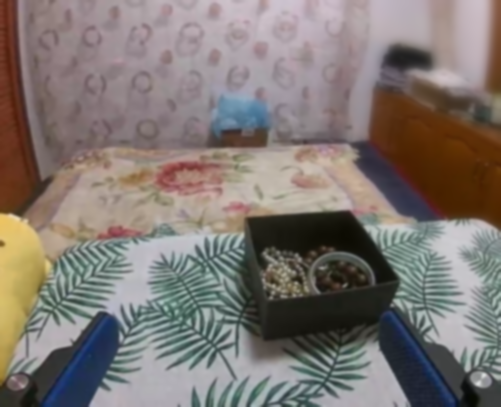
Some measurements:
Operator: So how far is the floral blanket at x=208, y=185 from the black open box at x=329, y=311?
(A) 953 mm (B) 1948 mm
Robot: A
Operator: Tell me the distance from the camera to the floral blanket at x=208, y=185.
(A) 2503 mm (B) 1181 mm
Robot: B
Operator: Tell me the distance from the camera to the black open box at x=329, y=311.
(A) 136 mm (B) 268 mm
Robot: B
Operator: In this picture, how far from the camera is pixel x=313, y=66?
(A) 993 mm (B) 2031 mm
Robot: B
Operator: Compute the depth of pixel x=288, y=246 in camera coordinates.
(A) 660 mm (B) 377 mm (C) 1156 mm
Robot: B
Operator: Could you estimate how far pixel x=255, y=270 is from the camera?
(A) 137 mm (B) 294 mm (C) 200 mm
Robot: B
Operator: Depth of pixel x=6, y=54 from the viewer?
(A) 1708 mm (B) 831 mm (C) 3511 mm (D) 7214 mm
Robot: B
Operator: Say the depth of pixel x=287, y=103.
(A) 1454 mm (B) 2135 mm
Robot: B
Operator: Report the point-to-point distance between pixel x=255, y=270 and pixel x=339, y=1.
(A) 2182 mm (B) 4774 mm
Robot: A
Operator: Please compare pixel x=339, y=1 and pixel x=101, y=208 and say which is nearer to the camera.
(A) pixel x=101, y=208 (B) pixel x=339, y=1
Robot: A
